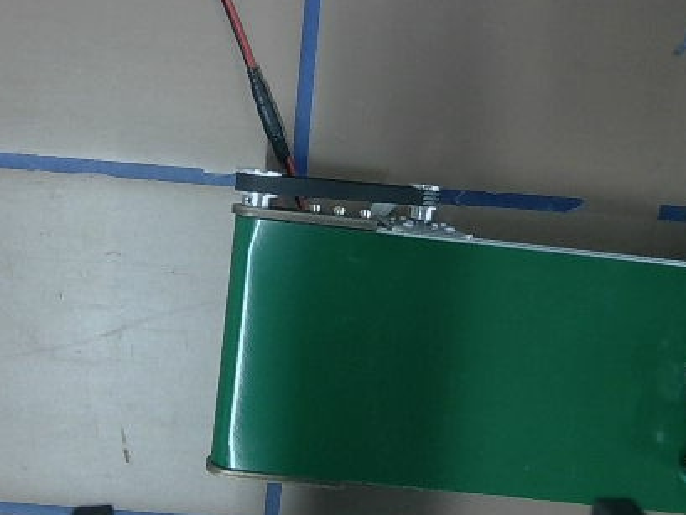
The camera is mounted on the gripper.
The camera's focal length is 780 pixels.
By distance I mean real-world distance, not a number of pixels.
the spot at <661, 329> / the spot at <187, 119> distance - 0.312 meters.
estimated 3D distance, the spot at <228, 418> to the spot at <433, 416> - 0.118 meters.
depth to the spot at <512, 187> - 0.516 meters.
the spot at <512, 187> distance from the spot at <265, 269> - 0.181 meters.
the spot at <265, 269> camera distance - 0.436 meters.
distance from camera to the spot at <433, 416> - 0.456 meters.
